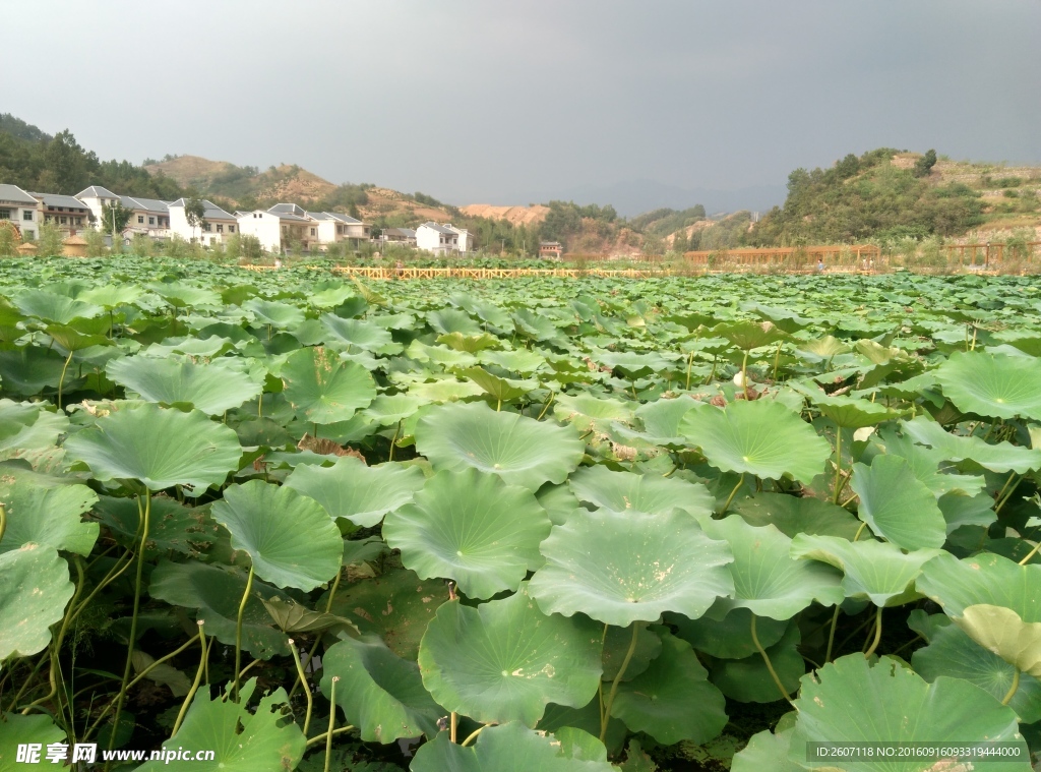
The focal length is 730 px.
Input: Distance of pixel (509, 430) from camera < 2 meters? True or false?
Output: False.
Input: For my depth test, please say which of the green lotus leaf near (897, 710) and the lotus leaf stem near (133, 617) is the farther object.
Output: The lotus leaf stem.
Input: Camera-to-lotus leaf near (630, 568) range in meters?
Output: About 1.99 meters.
